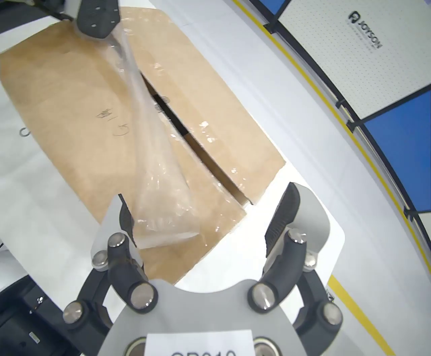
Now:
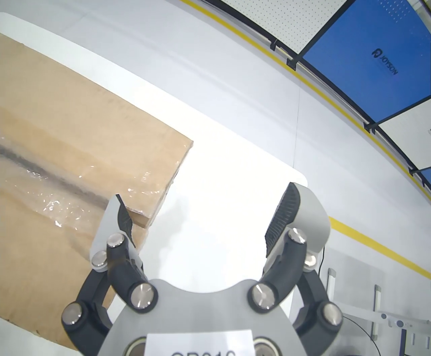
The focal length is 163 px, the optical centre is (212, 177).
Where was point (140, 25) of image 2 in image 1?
[229, 48]
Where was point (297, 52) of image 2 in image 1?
[360, 118]
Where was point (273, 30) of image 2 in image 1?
[343, 90]
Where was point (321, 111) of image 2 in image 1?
[366, 180]
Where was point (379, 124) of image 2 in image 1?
[419, 214]
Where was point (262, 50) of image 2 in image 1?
[326, 103]
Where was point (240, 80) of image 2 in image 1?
[298, 123]
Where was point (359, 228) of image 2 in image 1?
[366, 314]
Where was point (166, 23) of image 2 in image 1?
[250, 54]
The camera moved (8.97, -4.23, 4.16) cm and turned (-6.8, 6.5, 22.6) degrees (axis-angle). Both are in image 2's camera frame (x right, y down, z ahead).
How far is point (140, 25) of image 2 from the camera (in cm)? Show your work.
Same point in image 1: (229, 48)
Lens distortion: too large to triangulate
Depth ≈ 121.8 cm
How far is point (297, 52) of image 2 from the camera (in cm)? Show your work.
Same point in image 1: (360, 118)
Lens distortion: too large to triangulate
Depth ≈ 175.5 cm
